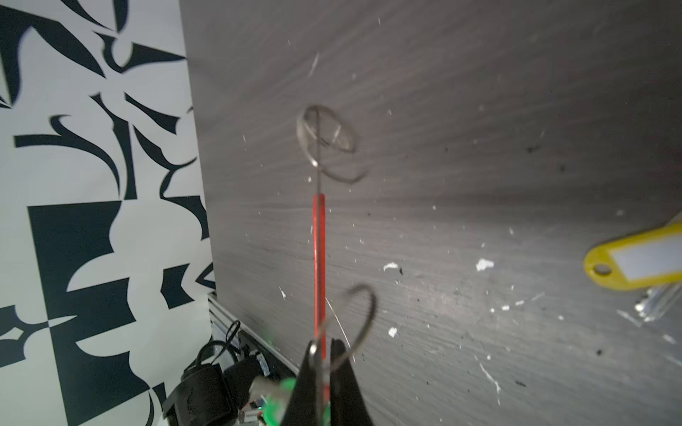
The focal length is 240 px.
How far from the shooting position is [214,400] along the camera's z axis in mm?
342

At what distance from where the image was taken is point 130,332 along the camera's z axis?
1.802ft

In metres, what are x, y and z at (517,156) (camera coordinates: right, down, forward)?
(0.118, -0.034, 0.146)

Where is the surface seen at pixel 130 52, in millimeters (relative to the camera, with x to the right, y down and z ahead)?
(-436, -346, 538)

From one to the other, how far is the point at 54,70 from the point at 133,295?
45.4 cm

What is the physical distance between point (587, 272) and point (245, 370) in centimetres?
43.4

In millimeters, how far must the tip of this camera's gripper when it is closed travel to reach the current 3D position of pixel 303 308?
251

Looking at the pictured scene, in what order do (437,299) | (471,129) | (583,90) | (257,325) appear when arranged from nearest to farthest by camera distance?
(583,90) → (471,129) → (437,299) → (257,325)

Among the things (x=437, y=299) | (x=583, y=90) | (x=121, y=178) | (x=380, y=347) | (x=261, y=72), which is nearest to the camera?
(x=583, y=90)

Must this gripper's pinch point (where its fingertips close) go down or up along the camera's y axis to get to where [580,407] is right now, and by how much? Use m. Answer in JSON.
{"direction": "down", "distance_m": 0.054}

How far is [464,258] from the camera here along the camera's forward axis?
0.175 m

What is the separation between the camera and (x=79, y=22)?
0.484m

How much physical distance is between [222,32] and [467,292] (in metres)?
0.507

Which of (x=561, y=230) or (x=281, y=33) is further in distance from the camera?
(x=281, y=33)

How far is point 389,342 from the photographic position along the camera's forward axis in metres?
0.233

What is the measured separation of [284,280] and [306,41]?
29.3 centimetres

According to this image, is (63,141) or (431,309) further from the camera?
(63,141)

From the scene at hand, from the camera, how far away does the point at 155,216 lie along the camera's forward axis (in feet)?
1.895

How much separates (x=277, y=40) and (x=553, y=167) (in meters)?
0.312

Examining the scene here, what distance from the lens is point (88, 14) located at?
1.614ft

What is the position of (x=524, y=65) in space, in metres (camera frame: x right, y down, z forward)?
(0.116, -0.082, 0.139)

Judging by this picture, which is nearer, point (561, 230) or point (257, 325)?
point (561, 230)

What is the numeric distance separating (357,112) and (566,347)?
21.7 cm

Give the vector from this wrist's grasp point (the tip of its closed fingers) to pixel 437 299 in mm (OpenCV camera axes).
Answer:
(92, 13, 99)

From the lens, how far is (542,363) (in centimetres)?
15.0

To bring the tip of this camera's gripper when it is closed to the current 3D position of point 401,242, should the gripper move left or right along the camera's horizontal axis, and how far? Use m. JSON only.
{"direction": "right", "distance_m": 0.068}

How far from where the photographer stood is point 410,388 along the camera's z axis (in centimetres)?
22.2
